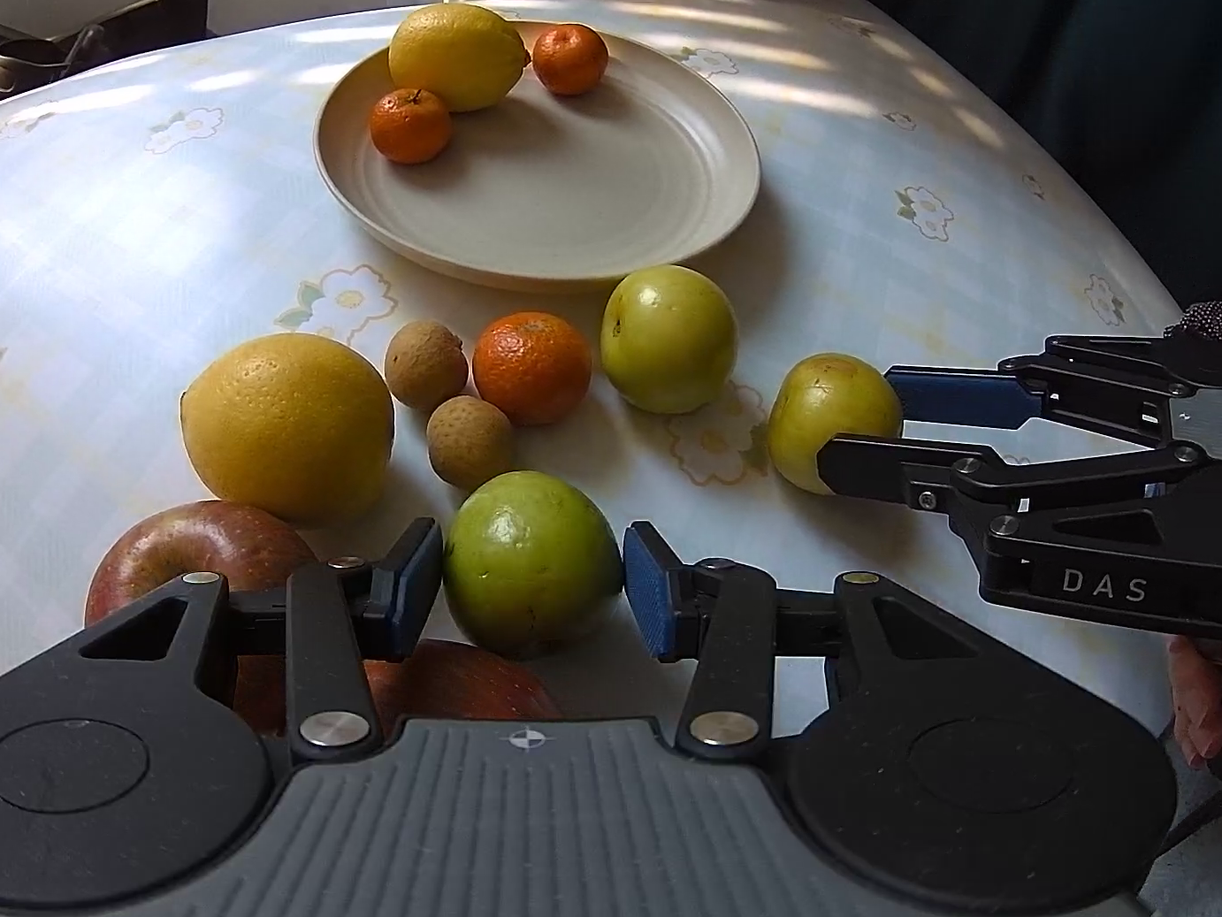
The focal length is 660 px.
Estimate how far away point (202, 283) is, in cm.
24.0
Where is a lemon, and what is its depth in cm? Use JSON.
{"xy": [287, 423], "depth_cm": 15.6}
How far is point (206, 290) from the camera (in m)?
0.238
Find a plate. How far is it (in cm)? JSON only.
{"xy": [548, 192], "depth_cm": 28.0}
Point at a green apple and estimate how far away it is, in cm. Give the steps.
Position in the image: (671, 327)
Edge pixels: (668, 265), (668, 413)
Size in pixels = 413 − 265 = 148 px
Real size ≈ 4.7 cm
Distance = focal length × real size / size in pixels = 660 × 4.7 / 148 = 21.0 cm
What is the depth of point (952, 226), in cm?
30.7
